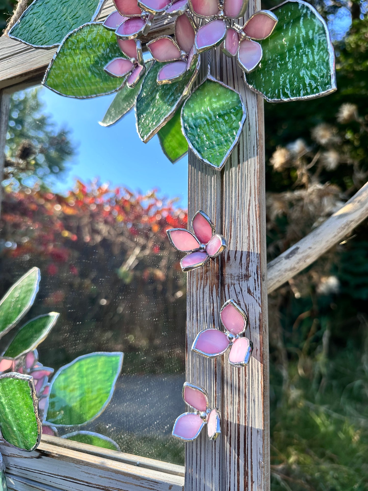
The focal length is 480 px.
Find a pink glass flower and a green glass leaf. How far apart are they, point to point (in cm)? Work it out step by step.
Pink glass flower: pixel (175, 50), depth ~ 35.8 cm
Green glass leaf: pixel (213, 121), depth ~ 35.2 cm
Offset across the image ~ 6.0 cm
Depth offset = 35.8 - 35.2 = 0.6 cm
Total distance = sqrt(offset across the image**2 + depth offset**2) = sqrt(6.0**2 + 0.6**2) = 6.0 cm
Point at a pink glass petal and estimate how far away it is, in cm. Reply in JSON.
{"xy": [184, 33], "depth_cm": 35.2}
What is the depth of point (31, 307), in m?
0.45
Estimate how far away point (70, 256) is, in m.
0.44
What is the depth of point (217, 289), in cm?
34.5
